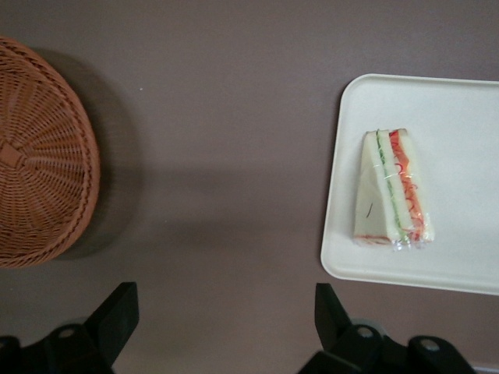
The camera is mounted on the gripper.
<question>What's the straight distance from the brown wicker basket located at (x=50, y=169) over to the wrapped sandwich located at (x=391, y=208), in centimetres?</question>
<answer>43 cm.</answer>
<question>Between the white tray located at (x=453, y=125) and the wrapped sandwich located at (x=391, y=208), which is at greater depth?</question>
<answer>The white tray.</answer>
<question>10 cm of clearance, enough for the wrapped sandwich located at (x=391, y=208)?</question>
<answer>Yes.</answer>
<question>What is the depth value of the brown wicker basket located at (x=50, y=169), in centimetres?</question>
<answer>41 cm.</answer>
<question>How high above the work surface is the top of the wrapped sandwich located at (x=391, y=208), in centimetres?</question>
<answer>11 cm.</answer>
